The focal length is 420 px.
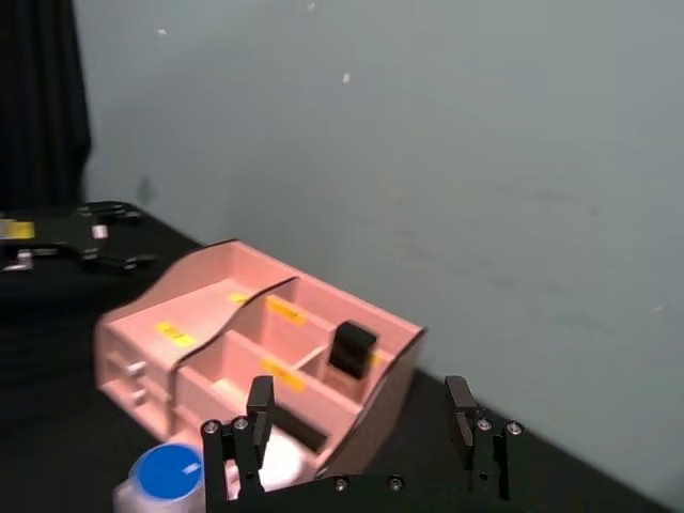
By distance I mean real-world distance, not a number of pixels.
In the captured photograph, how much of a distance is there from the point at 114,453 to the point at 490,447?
38.1cm

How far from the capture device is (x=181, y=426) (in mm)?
412

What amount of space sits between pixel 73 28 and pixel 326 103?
721mm

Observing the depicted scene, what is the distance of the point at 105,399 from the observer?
1.441ft

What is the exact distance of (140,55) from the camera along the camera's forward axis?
835mm

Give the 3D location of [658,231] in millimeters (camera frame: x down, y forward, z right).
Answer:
(-26, 423, 324)

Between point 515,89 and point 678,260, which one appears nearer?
point 678,260

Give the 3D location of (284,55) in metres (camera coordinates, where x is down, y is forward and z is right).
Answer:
(-0.308, 0.638, -0.083)

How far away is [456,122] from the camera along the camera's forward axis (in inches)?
20.26

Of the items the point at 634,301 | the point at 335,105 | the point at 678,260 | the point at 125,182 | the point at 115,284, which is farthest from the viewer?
the point at 125,182

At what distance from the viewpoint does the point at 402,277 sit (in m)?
0.608

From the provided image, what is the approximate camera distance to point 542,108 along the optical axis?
0.458 meters

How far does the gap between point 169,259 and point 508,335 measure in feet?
1.898

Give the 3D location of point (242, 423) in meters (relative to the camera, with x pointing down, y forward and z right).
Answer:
(0.055, 0.139, -0.032)

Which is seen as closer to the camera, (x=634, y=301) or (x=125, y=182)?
(x=634, y=301)

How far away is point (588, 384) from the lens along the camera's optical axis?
1.627ft

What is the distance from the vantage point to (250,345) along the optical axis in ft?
1.345

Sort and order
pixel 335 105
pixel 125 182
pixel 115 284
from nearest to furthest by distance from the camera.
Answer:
pixel 335 105
pixel 115 284
pixel 125 182

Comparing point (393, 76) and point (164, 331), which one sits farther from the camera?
point (393, 76)

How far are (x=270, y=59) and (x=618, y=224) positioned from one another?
532mm

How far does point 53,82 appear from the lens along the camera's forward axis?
3.049ft

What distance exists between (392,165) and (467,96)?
0.423 feet

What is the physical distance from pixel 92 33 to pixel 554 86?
37.54 inches
